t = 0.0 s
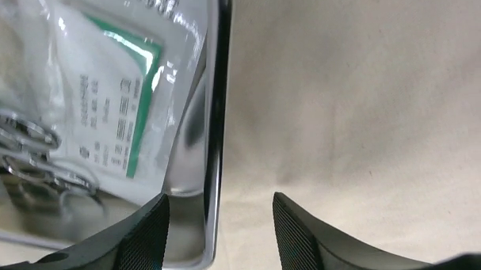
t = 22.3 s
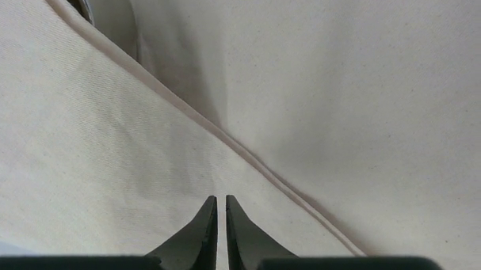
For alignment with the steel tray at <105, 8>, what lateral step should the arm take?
Left by 4.7 cm
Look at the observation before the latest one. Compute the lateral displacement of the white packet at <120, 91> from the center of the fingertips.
Left by 4.3 cm
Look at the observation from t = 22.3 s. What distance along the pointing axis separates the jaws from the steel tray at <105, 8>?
~4.7 cm
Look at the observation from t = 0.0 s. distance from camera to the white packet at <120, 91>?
~13.0 cm
